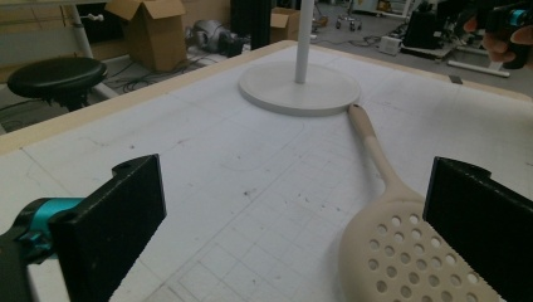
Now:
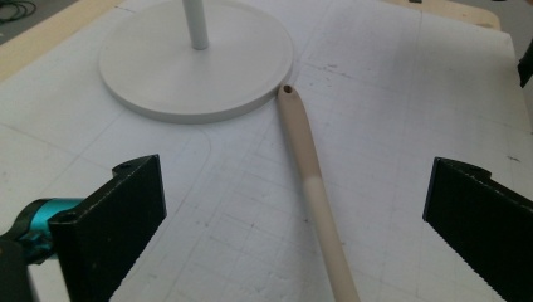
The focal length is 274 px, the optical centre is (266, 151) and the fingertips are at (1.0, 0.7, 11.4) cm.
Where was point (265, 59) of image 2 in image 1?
[341, 92]
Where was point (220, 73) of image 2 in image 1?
[312, 95]
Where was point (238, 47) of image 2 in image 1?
[323, 85]
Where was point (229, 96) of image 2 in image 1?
[317, 104]
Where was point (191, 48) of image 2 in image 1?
[294, 82]
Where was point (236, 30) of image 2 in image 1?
[323, 78]
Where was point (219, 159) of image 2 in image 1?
[309, 131]
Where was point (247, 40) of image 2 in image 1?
[329, 83]
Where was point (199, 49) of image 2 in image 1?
[299, 83]
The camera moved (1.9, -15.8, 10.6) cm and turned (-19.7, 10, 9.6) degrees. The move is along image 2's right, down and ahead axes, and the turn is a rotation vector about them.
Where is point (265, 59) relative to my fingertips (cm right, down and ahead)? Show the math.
Same point in image 1: (341, 92)
Lens distortion: small
Without the rotation = (341, 92) rotated by (19.7, -10, -9.6) degrees = (278, -25)
Shift in y = -25 - 59 = -84 px
Pixels from centre = -25 - 151 = -176 px
Depth = (focal length × move down - pixels from centre × move ahead) / shift = (274 × (-15.8) - (-176) × 10.6) / (-84) = (-4329.2 - (-1865.6)) / (-84) = -2463.6 / (-84) = 29.3 cm
Right of the camera = (x - centre x) × depth / focal length = (265 - 266) × 29.3 / 274 = -0.1 cm
Down from the camera = (y - centre y) × depth / focal length = (59 - 151) × 29.3 / 274 = -9.8 cm
Offset = (right, down, depth) - fingertips = (-0.1, -9.8, 29.3) - (1.0, 0.7, 11.4) = (-1.1, -10.5, 17.9) cm
Would the fingertips close on that exact spot? no
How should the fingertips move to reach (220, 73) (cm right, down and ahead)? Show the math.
Same point in image 1: (312, 95)
Lens distortion: small
Without the rotation = (312, 95) rotated by (19.7, -10, -9.6) degrees = (247, -18)
Shift in y = -18 - 73 = -91 px
Pixels from centre = -18 - 151 = -169 px
Depth = (focal length × move down - pixels from centre × move ahead) / shift = (274 × (-15.8) - (-169) × 10.6) / (-91) = (-4329.2 - (-1791.4)) / (-91) = -2537.8 / (-91) = 27.9 cm
Right of the camera = (x - centre x) × depth / focal length = (220 - 266) × 27.9 / 274 = -4.7 cm
Down from the camera = (y - centre y) × depth / focal length = (73 - 151) × 27.9 / 274 = -7.9 cm
Offset = (right, down, depth) - fingertips = (-4.7, -7.9, 27.9) - (1.0, 0.7, 11.4) = (-5.7, -8.6, 16.5) cm
Would the fingertips close on that exact spot? no
